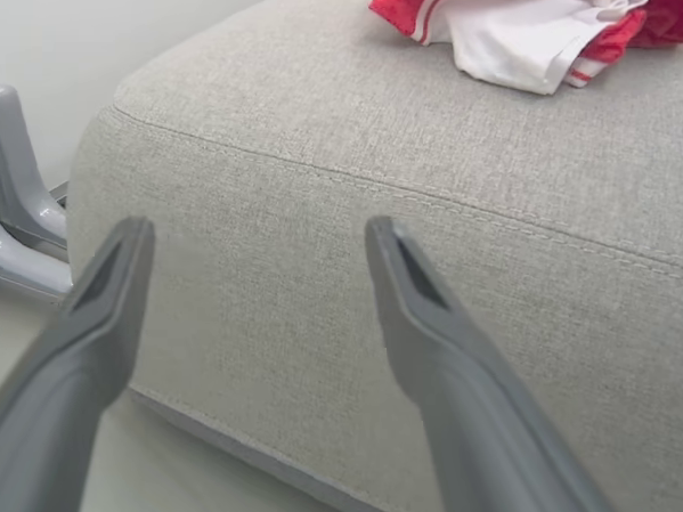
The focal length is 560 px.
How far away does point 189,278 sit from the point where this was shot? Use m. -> About 0.343 m.
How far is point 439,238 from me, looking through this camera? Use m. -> Around 0.282 m.
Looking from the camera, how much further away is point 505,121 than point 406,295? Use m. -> 0.220 m behind.
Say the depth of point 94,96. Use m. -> 0.723 m.
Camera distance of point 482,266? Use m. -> That's 0.277 m.
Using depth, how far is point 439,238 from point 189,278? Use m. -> About 0.156 m, straight-line.
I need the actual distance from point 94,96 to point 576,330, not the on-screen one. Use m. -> They're about 0.685 m apart.
